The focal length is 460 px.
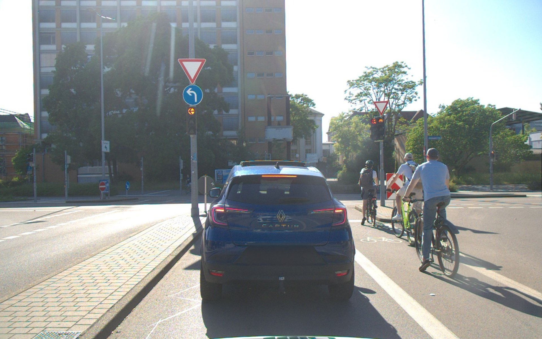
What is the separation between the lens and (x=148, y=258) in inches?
280

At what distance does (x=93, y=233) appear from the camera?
11.2 meters

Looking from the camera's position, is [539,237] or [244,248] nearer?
[244,248]

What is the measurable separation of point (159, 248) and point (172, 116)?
149ft

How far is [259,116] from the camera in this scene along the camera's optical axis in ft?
261

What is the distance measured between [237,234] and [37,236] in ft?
28.0

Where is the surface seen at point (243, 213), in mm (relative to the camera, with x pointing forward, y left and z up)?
(4897, 345, -474)

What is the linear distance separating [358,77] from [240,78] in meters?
22.1

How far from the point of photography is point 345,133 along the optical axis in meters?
76.3

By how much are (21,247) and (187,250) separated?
13.0ft

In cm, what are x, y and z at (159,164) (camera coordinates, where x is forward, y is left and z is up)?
(5130, 1304, 20)

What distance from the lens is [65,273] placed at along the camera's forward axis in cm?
611

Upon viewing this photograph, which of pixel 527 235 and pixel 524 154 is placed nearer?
pixel 527 235

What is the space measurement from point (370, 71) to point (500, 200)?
4871 centimetres

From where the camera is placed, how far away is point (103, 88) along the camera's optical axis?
1967 inches

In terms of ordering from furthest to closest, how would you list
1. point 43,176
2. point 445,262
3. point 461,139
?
point 43,176 → point 461,139 → point 445,262

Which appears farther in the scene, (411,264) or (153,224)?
(153,224)

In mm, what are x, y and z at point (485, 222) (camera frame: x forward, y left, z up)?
(12989, -6000, -1503)

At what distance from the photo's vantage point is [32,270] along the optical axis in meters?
6.96

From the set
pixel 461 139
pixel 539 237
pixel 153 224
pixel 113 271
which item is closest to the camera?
pixel 113 271

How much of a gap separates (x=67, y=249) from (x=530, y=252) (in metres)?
8.90

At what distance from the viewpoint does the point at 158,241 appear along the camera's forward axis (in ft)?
28.9

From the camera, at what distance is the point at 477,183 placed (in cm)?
4406
